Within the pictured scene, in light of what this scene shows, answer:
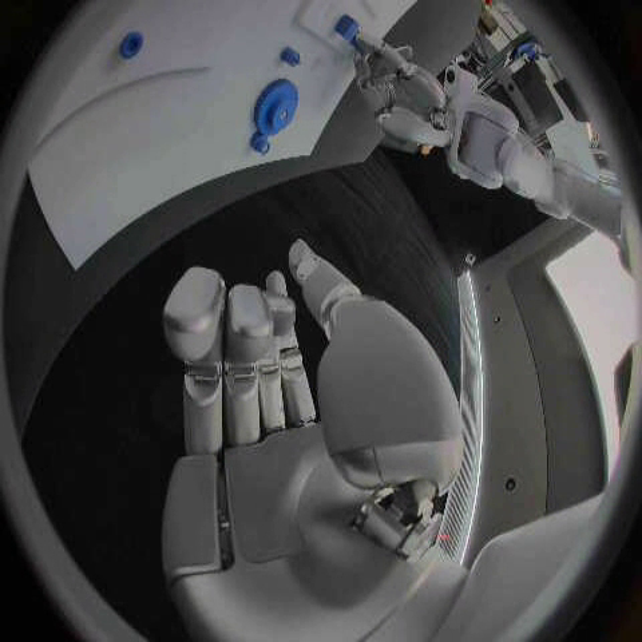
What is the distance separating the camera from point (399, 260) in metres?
1.286

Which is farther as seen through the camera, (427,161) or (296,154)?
(427,161)

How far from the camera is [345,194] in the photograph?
1166 mm

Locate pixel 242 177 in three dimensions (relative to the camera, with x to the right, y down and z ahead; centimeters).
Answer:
(-11.2, -17.6, 23.0)

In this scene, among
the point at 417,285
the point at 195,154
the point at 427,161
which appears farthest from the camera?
the point at 427,161

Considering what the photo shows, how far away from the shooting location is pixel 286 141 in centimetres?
22.8

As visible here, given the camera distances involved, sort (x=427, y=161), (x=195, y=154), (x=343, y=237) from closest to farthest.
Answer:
(x=195, y=154), (x=343, y=237), (x=427, y=161)

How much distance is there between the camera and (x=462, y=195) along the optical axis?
178.0 centimetres

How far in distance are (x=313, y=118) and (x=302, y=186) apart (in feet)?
2.716

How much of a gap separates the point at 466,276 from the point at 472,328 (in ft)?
3.150

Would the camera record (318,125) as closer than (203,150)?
No

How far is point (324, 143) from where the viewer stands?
0.323m

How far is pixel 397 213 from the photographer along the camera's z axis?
159.1 cm

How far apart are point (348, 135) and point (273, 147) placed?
10.40 inches

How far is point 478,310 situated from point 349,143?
7.543ft

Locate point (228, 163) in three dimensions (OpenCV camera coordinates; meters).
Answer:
(-0.111, -0.158, 0.178)

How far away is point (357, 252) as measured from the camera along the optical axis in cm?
102.8

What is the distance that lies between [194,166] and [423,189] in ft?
9.538

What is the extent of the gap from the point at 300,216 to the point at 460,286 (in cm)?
250.0

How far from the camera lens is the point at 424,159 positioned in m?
1.851

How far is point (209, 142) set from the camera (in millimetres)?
132

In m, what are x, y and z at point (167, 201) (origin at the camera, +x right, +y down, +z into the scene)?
(-0.170, -0.109, 0.147)
